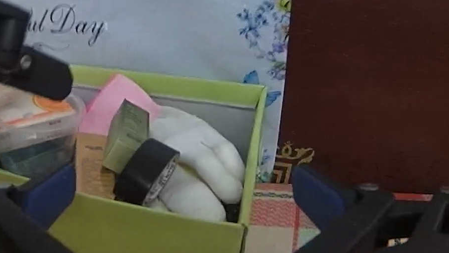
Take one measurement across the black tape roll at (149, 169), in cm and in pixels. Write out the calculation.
True size: about 2.5 cm
Opposite edges: (126, 164), (165, 186)
Size in pixels = sqrt((165 - 126)^2 + (186 - 164)^2) = 45 px
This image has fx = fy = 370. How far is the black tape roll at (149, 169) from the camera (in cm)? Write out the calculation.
Distance from the camera = focal length * true size / size in pixels = 370 * 2.5 / 45 = 20.6 cm
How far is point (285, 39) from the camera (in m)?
0.283
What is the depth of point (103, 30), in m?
0.315
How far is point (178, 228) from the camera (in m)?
0.160
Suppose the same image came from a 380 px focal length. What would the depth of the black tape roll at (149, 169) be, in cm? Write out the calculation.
Distance from the camera = focal length * true size / size in pixels = 380 * 2.5 / 45 = 21.1 cm
